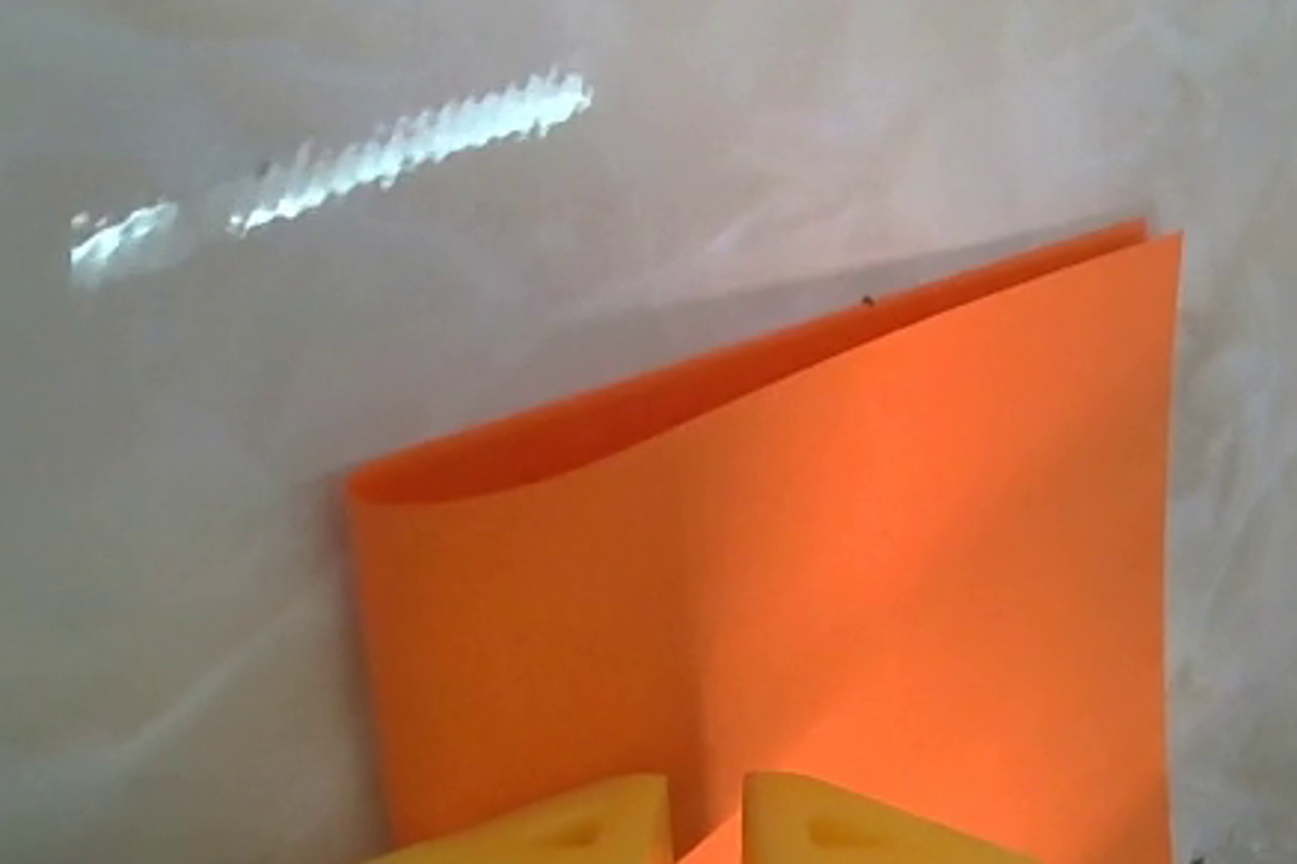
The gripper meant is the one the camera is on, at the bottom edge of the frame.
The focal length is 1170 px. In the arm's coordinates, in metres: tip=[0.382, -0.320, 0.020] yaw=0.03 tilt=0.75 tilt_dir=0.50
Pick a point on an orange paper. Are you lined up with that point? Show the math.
Orange paper: pixel (847, 550)
Spot straight below the gripper: (660, 799)
Offset right in the picture ≈ 0.020 m
Offset up in the picture ≈ 0.018 m
Picture right, in the arm's axes = (cos(yaw), sin(yaw)) = (cos(0.03), sin(0.03)) = (1.000, 0.030)
Picture up, in the arm's axes = (-sin(yaw), cos(yaw)) = (-0.030, 1.000)
Move = offset right · picture right + offset up · picture up = 0.020 · (1.000, 0.030) + 0.018 · (-0.030, 1.000) = (0.019, 0.019) m
New position = tip + move = (0.382, -0.320) + (0.019, 0.019) = (0.401, -0.301) m
Length of the move = √(0.019² + 0.019²) = 0.027 m
Lined up (within 0.02 m)? 0.027 ≥ 0.02, so no
